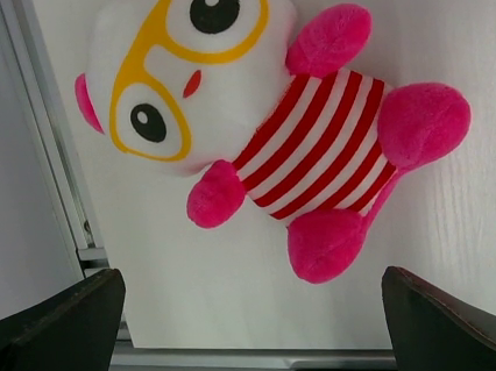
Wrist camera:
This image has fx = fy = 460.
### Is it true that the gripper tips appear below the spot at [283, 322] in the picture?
No.

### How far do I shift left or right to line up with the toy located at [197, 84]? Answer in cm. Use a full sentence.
With respect to the gripper tips, the lateral displacement of the toy located at [197, 84] is 2.4 cm to the left.

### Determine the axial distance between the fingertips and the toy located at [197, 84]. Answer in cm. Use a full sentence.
In the gripper's forward direction, the gap from the tips to the toy located at [197, 84] measures 9.5 cm.

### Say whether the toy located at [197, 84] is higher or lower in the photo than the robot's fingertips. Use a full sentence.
In the photo, the toy located at [197, 84] appears higher than the robot's fingertips.

